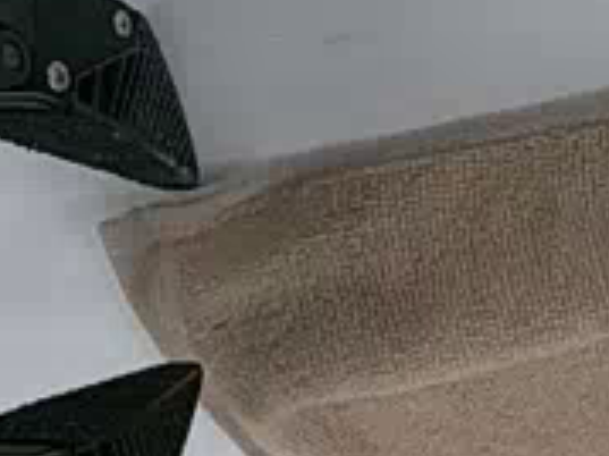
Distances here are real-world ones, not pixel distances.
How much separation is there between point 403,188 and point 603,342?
0.09 m

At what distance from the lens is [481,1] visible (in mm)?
211

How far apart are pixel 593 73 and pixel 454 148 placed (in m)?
0.05

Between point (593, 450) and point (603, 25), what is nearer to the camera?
point (603, 25)

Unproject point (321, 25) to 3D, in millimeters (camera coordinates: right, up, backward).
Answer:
(6, 58, -218)

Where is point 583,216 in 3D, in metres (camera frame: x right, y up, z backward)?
(0.089, 0.004, -0.226)

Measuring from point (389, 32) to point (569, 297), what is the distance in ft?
0.33

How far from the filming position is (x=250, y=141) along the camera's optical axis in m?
0.23

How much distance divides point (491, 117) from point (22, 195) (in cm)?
13.9

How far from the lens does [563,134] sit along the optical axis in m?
0.22

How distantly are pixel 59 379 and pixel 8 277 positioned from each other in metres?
0.04

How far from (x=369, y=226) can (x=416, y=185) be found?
1.9 cm

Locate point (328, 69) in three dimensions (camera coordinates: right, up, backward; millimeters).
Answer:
(8, 46, -222)

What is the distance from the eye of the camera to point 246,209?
0.783ft

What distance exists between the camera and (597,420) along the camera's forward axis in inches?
9.86

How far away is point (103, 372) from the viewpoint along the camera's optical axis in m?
0.25

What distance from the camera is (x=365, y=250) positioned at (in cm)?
23.3

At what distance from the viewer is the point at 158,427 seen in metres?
0.18

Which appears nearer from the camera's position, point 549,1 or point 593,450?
point 549,1

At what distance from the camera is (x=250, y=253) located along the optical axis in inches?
9.29
